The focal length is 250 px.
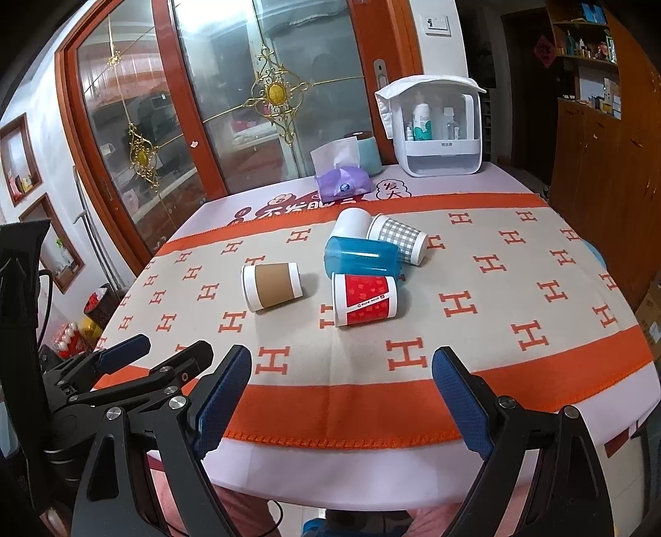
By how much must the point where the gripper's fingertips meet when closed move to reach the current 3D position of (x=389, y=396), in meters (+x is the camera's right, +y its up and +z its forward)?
(0.053, -0.091, 0.134)

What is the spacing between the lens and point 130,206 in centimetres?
100.5

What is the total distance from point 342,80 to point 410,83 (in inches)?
11.30

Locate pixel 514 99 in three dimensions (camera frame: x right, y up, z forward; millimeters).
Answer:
(2236, 2389, 2034)

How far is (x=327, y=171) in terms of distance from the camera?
634 mm

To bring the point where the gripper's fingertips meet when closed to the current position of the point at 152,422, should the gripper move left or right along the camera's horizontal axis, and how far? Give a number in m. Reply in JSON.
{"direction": "left", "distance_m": 0.067}

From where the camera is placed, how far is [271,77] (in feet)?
2.069

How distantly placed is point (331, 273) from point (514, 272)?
30.8 cm

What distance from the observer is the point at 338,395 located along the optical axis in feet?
0.906

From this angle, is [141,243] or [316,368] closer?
[316,368]

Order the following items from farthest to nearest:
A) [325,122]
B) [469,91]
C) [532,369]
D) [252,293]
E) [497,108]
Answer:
1. [497,108]
2. [325,122]
3. [469,91]
4. [252,293]
5. [532,369]

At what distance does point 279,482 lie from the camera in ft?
0.672

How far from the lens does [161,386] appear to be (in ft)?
0.309

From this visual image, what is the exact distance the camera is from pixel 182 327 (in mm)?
406

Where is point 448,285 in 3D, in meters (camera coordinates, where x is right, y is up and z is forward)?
(0.165, -0.003, 0.366)

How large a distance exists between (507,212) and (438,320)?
0.374 m

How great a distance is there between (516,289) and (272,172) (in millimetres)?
904

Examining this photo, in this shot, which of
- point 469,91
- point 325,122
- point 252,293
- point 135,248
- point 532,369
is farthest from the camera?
point 135,248

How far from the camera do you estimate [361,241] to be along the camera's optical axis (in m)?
0.370

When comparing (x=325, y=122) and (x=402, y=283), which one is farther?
(x=325, y=122)

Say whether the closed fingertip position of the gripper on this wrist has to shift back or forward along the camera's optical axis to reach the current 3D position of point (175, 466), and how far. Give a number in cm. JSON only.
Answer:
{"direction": "back", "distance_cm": 8.5}

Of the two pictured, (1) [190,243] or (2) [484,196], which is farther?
(1) [190,243]

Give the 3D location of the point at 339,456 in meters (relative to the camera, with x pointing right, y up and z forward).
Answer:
(-0.002, -0.181, 0.222)

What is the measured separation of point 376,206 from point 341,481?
1.822 feet

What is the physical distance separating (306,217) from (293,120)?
44.5 cm

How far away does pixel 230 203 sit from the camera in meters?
0.844

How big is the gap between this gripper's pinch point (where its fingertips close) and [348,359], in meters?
0.190
